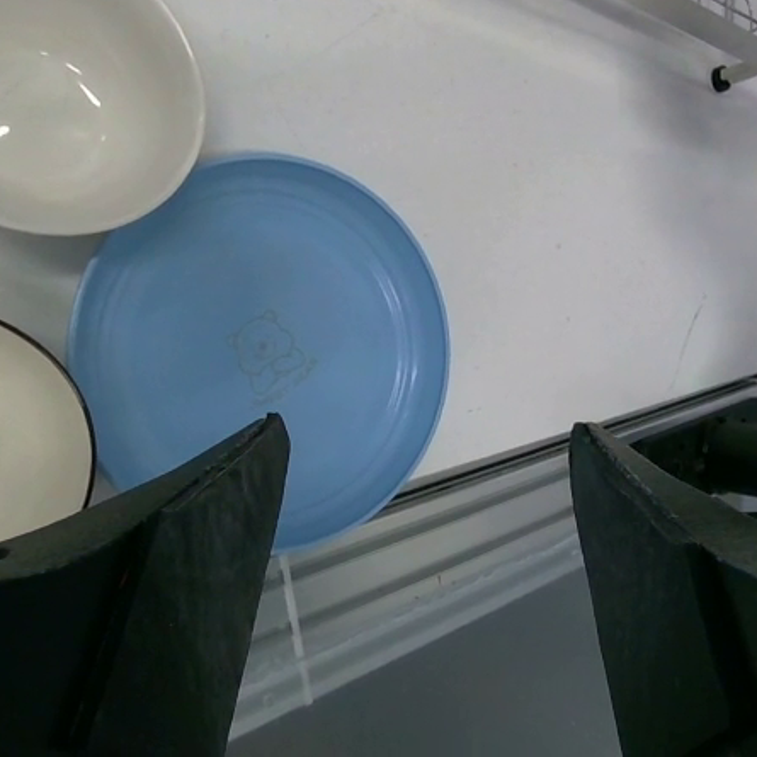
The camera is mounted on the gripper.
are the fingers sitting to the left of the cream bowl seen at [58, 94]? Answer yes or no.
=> no
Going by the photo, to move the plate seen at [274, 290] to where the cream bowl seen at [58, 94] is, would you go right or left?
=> left
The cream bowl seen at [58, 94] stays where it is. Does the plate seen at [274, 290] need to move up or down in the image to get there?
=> up
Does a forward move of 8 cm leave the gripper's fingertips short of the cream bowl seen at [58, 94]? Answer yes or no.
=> yes
